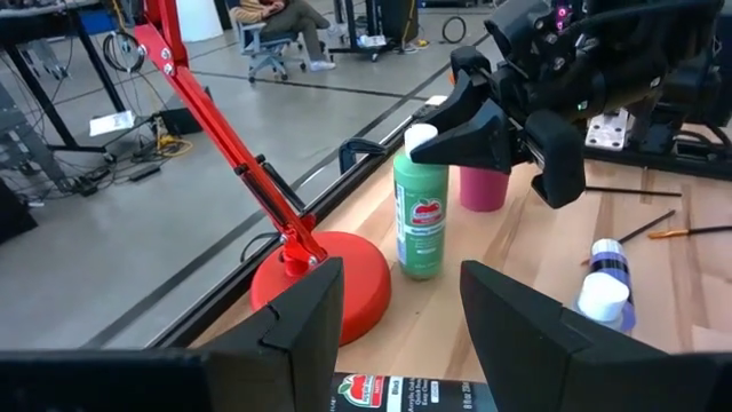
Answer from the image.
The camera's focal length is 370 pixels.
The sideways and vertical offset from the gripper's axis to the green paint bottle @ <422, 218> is 1.5 in to the right and 2.7 in down.
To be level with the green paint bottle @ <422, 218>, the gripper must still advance 8.8 in.
